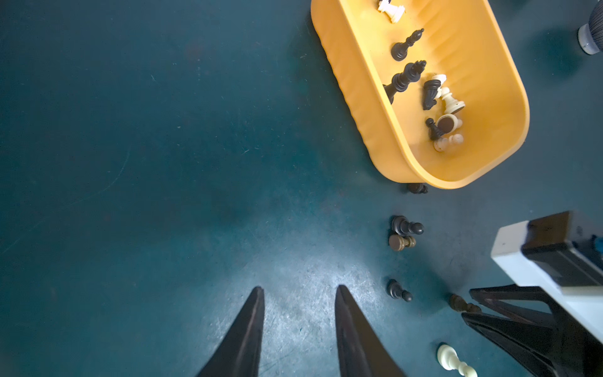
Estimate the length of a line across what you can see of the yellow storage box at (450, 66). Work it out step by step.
Real size ≈ 16.5 cm
Edge pixels: (349, 109), (505, 43)
Size in the image = √((505 − 349)² + (109 − 43)²) = 169 px
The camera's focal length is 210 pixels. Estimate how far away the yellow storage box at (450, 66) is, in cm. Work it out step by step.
Distance from the camera = focal length × real size / size in the image = 210 × 16.5 / 169 = 20.5 cm
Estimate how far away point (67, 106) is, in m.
0.167
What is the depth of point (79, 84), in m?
0.171
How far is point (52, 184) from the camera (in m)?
0.159
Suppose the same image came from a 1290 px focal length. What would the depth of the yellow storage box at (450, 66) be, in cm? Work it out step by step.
Distance from the camera = focal length × real size / size in the image = 1290 × 16.5 / 169 = 125.9 cm
